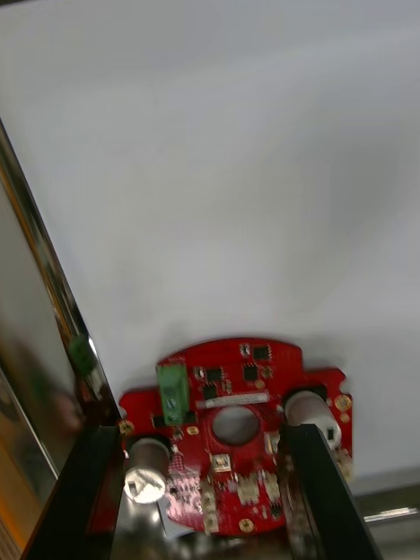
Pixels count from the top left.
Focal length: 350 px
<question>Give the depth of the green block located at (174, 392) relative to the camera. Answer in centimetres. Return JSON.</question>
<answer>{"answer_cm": 12}</answer>
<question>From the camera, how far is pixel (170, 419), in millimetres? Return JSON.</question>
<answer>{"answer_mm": 125}</answer>
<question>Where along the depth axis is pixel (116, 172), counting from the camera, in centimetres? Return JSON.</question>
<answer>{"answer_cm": 10}</answer>
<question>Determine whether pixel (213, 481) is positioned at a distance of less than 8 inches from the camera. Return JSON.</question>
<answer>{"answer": true}</answer>
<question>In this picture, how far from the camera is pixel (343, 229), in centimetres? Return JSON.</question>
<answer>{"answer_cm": 11}</answer>
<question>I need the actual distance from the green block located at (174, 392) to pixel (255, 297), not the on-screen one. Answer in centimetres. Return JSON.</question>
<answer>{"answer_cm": 4}</answer>
